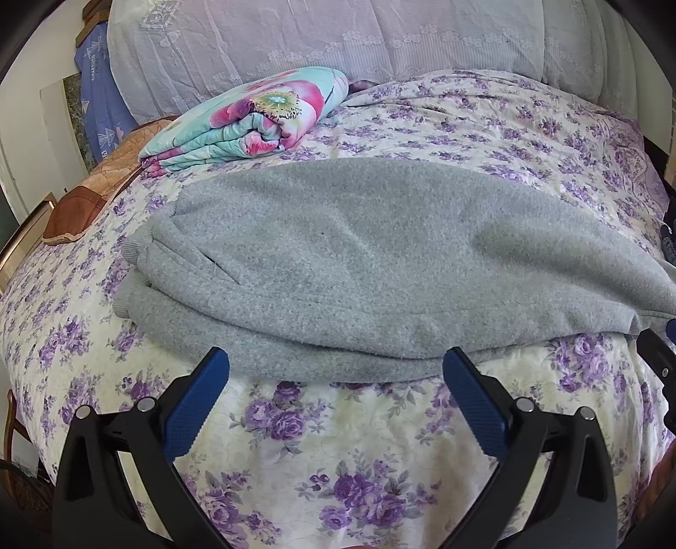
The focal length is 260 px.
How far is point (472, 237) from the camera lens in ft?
0.616

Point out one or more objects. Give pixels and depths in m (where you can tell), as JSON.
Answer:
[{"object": "folded floral quilt", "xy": [249, 118], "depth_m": 0.359}, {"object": "brown cushion", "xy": [80, 203]}]

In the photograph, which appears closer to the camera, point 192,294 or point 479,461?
point 479,461

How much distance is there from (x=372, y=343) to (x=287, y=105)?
407mm

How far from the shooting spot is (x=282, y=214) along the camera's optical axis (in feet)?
0.694

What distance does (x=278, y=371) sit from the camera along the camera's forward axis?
0.440ft

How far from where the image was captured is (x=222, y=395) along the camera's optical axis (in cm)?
15.0

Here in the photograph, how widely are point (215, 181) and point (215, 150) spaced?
27.1cm

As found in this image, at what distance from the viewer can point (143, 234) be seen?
0.172 m

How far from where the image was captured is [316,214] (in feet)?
0.663

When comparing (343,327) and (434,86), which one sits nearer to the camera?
(343,327)

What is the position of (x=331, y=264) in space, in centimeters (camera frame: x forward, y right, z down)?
(17.9, -0.2, -0.9)

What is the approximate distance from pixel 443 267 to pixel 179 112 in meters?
1.062

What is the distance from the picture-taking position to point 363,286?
0.171m

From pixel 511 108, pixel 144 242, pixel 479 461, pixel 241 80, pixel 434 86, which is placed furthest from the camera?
pixel 241 80

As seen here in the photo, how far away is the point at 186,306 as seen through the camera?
147 mm

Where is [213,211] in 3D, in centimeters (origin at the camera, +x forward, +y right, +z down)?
(19.4, -10.2, -5.5)

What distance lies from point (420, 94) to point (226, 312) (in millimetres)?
643
